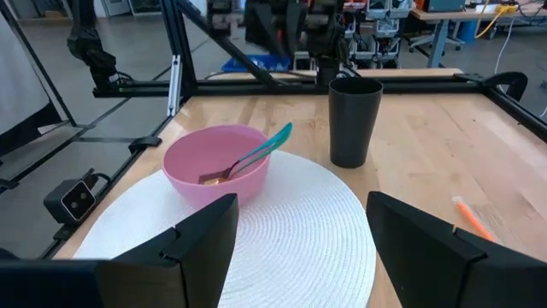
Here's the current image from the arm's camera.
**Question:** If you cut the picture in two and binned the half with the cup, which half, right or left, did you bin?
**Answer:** right

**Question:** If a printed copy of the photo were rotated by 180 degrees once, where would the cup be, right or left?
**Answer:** left

